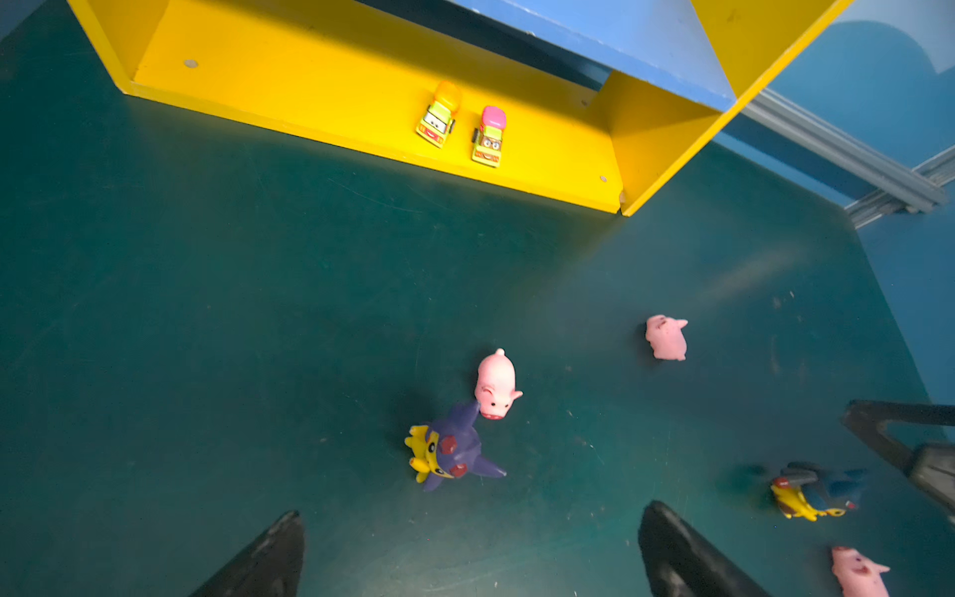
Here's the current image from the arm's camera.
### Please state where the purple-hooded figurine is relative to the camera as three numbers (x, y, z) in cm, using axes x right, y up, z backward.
-1.4, -6.1, -19.5

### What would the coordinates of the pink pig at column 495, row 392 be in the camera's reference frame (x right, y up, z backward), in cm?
1.9, -4.4, -24.8

